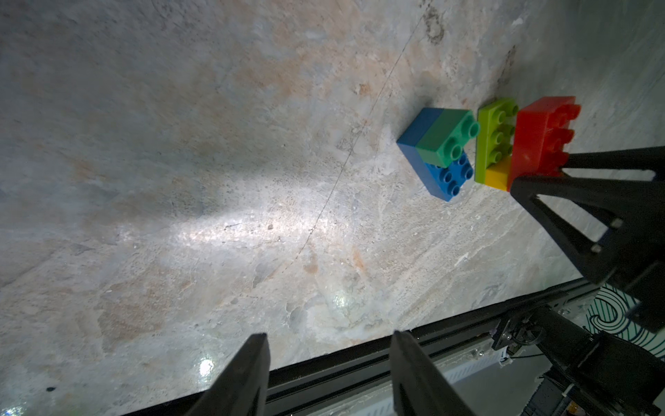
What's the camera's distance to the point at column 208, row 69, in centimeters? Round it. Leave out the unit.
11

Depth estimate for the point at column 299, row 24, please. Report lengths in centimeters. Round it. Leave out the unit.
12

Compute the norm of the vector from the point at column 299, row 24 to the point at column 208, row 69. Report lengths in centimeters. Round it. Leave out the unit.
5

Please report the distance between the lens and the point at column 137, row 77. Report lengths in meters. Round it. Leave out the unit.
0.10

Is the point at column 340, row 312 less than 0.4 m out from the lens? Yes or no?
yes

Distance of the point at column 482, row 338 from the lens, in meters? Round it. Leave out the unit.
0.36

